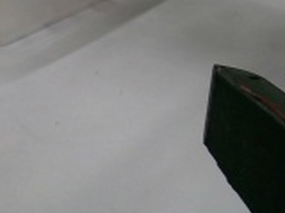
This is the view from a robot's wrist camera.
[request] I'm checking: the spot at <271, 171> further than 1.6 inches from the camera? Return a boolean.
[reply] true
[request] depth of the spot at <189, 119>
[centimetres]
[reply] 25.3 centimetres
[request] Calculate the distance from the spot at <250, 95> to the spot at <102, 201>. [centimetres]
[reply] 12.2 centimetres
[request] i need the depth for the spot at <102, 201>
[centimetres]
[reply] 19.4 centimetres
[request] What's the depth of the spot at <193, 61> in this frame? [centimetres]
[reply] 29.9 centimetres
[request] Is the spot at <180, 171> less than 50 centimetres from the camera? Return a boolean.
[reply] true
